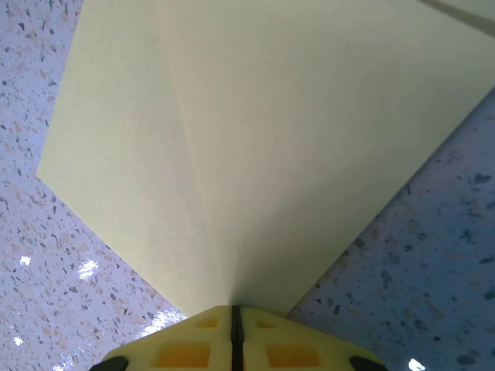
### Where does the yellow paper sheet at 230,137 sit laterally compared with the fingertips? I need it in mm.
Left: 2 millimetres.

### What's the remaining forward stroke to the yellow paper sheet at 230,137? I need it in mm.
Approx. 10 millimetres.

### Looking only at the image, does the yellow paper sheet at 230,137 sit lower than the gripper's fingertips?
No.

